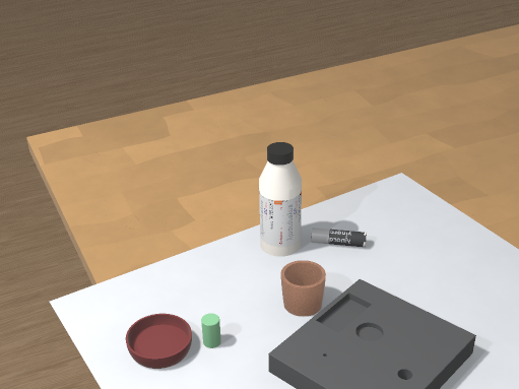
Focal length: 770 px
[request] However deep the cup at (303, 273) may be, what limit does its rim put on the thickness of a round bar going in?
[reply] 4.1 cm
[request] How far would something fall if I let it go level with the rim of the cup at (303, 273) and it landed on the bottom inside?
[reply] 4.0 cm
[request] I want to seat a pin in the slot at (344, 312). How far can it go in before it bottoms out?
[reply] 0.8 cm
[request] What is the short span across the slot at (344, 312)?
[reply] 2.9 cm
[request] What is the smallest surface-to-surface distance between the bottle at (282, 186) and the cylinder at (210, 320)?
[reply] 15.4 cm
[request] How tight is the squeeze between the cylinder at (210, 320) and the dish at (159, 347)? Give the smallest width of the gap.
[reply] 1.1 cm
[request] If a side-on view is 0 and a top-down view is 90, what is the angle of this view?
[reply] 32°
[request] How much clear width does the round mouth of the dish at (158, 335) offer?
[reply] 6.5 cm
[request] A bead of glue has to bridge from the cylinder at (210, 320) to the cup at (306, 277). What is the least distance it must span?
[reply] 8.2 cm
